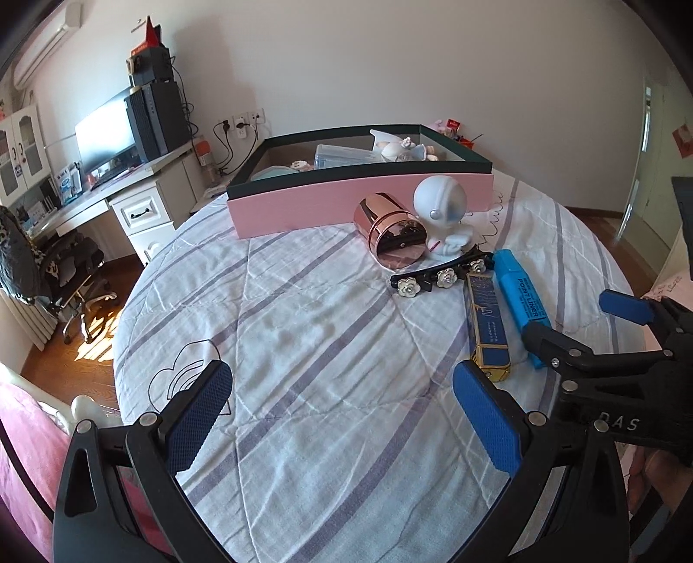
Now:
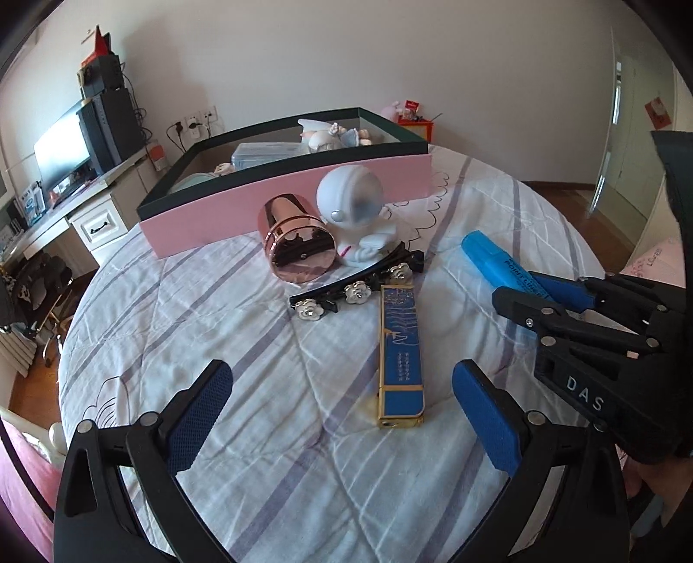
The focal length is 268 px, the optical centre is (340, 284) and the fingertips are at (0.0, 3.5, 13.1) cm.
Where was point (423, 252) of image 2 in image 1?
[492, 253]
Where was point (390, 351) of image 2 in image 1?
[481, 320]
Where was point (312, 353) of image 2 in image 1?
[414, 322]
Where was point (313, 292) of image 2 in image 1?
[411, 273]
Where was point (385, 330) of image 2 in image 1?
[475, 305]
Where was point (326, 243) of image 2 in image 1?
[420, 238]
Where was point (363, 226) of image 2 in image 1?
[449, 226]
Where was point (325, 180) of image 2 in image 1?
[423, 185]
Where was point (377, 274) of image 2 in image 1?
[460, 266]
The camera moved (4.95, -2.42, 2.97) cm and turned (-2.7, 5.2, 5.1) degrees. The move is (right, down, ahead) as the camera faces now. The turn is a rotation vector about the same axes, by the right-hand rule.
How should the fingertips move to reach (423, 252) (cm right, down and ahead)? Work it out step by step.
Match in image 1: (492, 253)
Lens distortion: too large to triangulate
Depth ≈ 17.4 cm
Right of the camera ≈ 5.6 cm
Down from the camera ≈ -2.2 cm
From the fingertips = (right, down, depth) - fingertips = (5.6, -2.2, 17.4) - (0.0, 3.5, 13.1) = (5.6, -5.7, 4.3) cm
Between the fingers? no
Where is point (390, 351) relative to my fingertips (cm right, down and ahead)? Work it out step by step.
Match in image 1: (481, 320)
Lens distortion: too large to triangulate
Depth ≈ 12.3 cm
Right of the camera ≈ 2.4 cm
Down from the camera ≈ 3.2 cm
From the fingertips = (right, down, depth) - fingertips = (2.4, 3.2, 12.3) - (0.0, 3.5, 13.1) = (2.4, -0.3, -0.8) cm
Between the fingers? maybe
